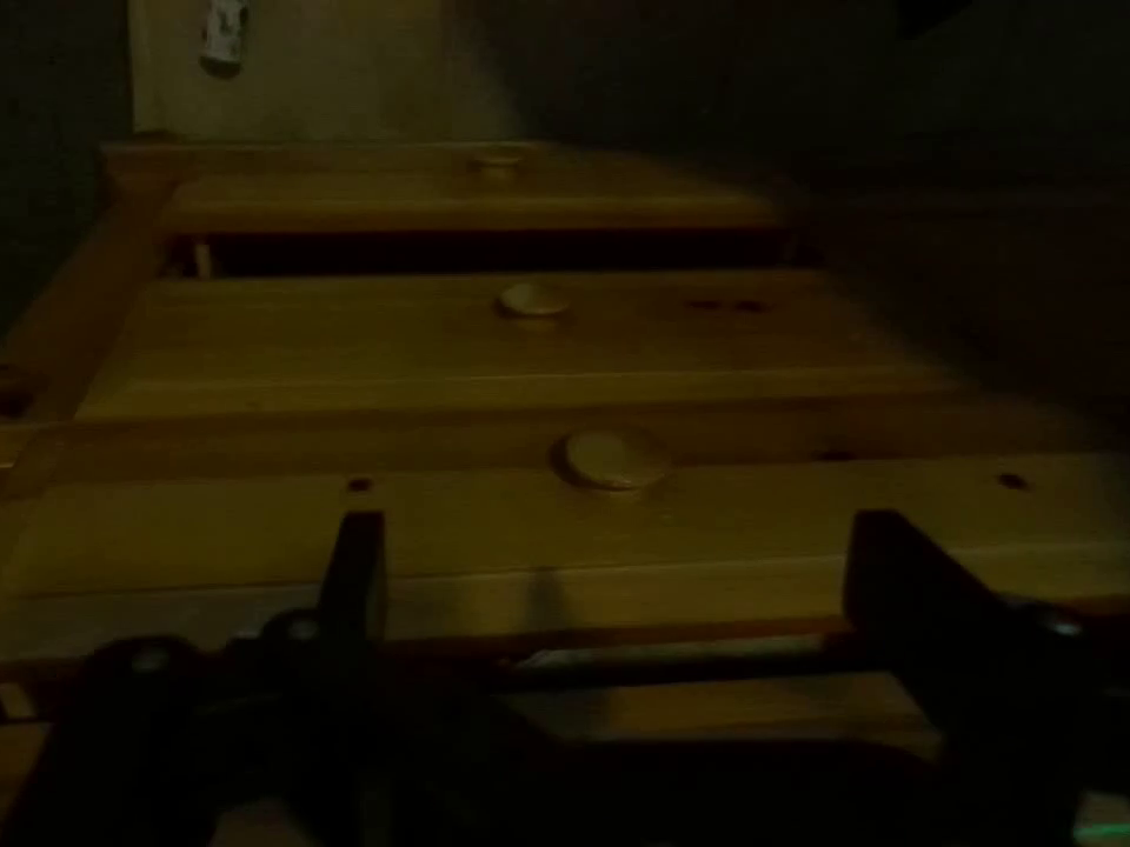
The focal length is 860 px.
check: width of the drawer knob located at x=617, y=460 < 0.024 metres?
no
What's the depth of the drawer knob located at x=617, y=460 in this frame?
0.373 metres
